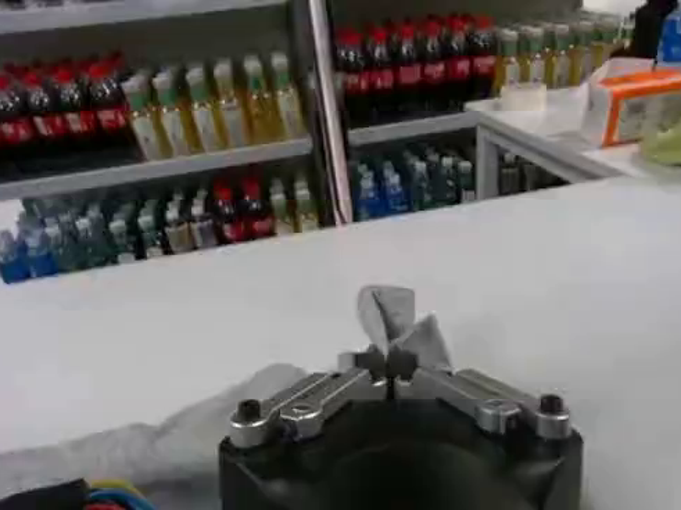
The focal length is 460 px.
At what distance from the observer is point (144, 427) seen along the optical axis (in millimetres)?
288

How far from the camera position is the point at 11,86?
1.137 meters

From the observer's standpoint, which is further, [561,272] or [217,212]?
[217,212]

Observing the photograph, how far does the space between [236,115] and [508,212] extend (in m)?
0.868

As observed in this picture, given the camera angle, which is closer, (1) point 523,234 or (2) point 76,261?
(1) point 523,234

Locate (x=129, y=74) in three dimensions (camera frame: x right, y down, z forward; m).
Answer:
(-0.561, -0.482, 1.271)

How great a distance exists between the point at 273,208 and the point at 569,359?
1076 mm

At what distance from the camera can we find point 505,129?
90.3 cm

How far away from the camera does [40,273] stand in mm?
1272

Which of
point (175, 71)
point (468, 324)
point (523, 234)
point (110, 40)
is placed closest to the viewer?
point (468, 324)

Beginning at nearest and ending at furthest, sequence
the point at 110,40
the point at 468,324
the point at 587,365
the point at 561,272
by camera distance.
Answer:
the point at 587,365 < the point at 468,324 < the point at 561,272 < the point at 110,40

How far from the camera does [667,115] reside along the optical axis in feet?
2.202

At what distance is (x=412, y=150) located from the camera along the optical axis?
4.725 feet

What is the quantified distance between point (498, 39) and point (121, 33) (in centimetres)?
106.3

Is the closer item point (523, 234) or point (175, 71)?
point (523, 234)

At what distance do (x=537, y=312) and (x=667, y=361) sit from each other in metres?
0.093

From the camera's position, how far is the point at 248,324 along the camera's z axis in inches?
15.38

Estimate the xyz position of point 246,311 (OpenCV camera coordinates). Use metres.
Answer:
(-0.082, 0.050, 0.411)

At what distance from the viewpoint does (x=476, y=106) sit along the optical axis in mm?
1064

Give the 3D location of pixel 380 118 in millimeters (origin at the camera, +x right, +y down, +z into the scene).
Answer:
(112, -374, 1263)

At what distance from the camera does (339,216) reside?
1218 millimetres

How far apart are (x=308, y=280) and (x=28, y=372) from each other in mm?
237

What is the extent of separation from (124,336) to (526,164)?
4.066 ft
